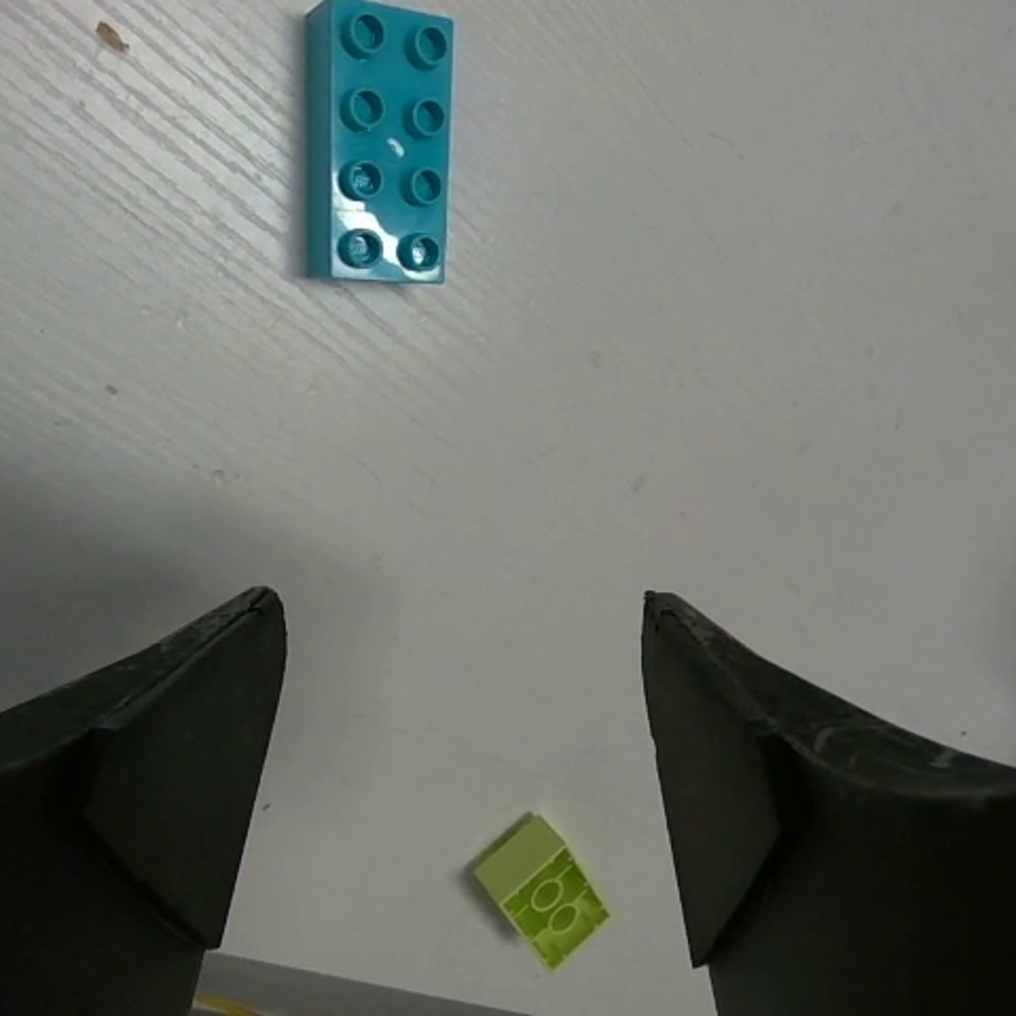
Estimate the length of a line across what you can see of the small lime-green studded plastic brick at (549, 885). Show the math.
Physical size ≈ 3.0 cm
Opposite edges: (510, 918), (576, 864)
Apparent size = √((576 − 510)² + (918 − 864)²) = 85 px
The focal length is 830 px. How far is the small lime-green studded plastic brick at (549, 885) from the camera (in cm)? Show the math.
Distance from the camera = focal length × physical size / apparent size = 830 × 3.0 / 85 = 29.3 cm
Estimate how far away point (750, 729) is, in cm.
8.5
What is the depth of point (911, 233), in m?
0.327
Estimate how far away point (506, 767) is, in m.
0.299
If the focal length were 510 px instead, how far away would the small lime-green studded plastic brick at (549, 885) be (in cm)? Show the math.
Distance from the camera = focal length × physical size / apparent size = 510 × 3.0 / 85 = 18.0 cm
